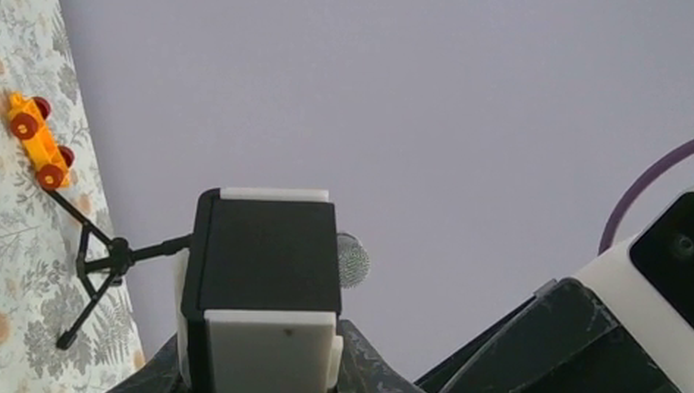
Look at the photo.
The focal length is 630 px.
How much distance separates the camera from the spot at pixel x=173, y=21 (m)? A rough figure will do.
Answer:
0.91
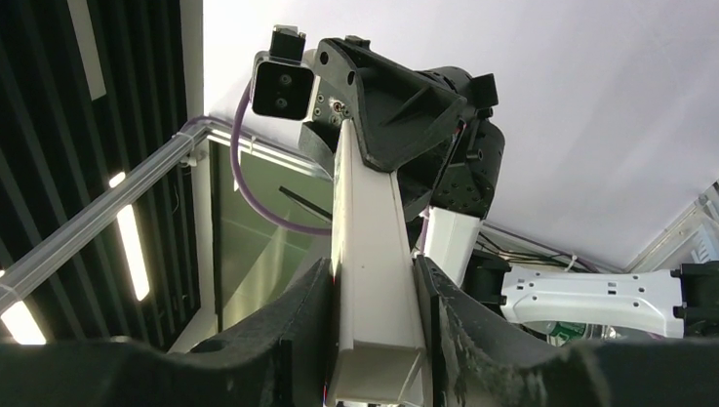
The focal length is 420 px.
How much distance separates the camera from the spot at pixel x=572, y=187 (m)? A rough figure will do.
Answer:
0.75
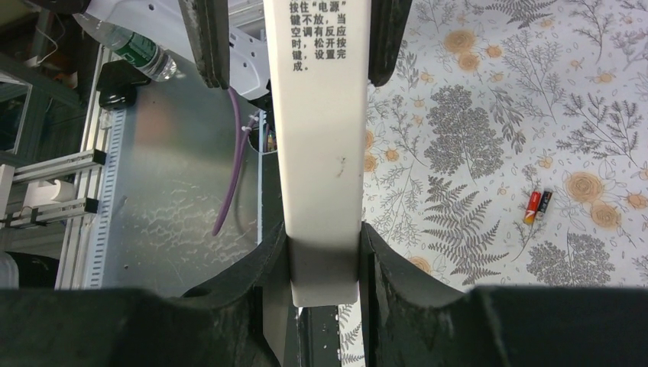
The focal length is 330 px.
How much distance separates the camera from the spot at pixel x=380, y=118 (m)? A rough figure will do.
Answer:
0.53
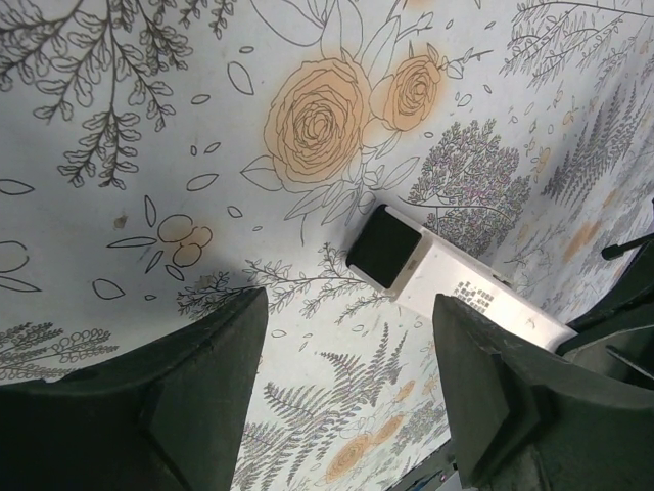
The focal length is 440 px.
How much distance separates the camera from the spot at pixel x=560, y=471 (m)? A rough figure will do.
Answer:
0.06
